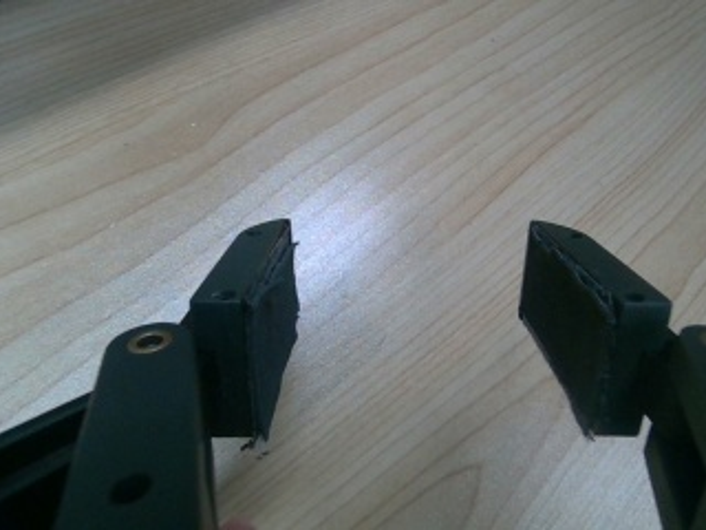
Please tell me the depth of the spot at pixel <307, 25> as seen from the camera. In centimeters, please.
17 centimeters
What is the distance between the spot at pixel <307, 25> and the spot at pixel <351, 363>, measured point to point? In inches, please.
5 inches
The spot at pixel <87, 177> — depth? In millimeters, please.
139 millimeters
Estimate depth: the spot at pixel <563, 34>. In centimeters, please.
20 centimeters
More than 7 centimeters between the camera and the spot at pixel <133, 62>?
Yes
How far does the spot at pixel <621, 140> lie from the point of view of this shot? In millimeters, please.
180 millimeters
